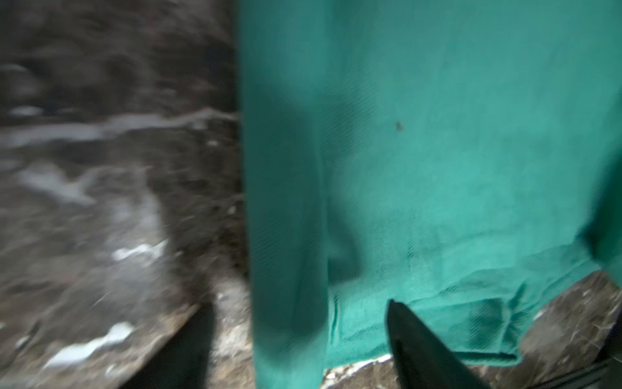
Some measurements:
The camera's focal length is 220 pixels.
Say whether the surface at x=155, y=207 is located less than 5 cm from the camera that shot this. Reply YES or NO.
NO
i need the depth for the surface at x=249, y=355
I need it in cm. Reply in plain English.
12.0 cm from the camera.
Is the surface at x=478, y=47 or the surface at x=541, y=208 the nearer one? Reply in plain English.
The closer one is the surface at x=478, y=47.
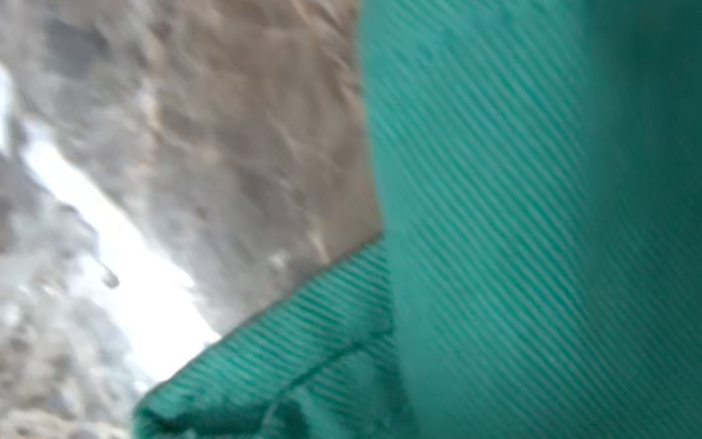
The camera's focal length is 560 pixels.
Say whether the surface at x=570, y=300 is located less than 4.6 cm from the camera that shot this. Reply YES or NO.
NO
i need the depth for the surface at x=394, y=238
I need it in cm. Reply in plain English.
8.8 cm from the camera.
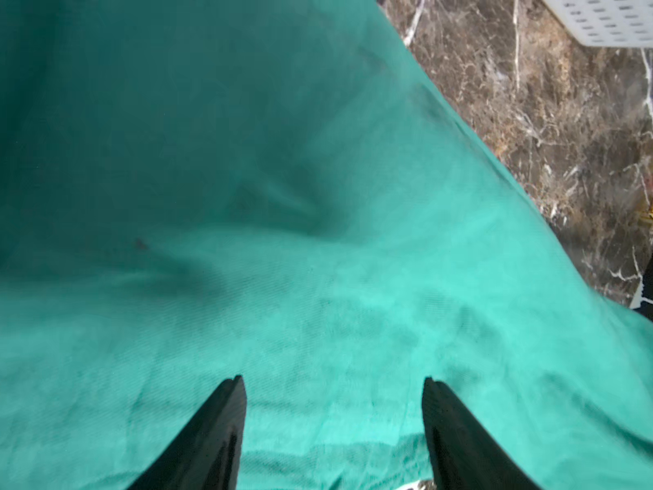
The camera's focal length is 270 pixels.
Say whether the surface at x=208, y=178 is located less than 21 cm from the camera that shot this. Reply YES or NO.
YES
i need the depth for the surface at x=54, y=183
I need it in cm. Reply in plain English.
9.8 cm from the camera.
